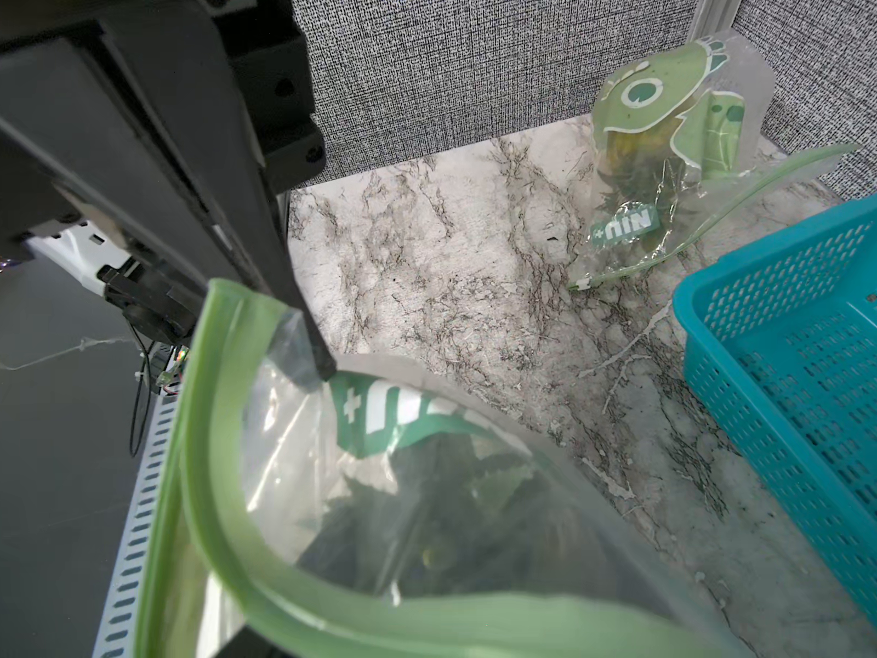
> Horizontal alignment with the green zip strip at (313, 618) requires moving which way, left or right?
The green zip strip at (313, 618)? left.
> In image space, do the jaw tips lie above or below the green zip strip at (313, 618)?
In the camera image, the jaw tips are above the green zip strip at (313, 618).
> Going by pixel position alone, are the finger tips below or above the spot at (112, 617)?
The finger tips appear above the spot at (112, 617) in the picture.
